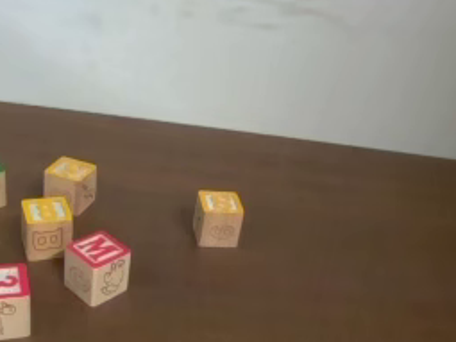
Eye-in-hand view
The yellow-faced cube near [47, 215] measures 3 cm across.
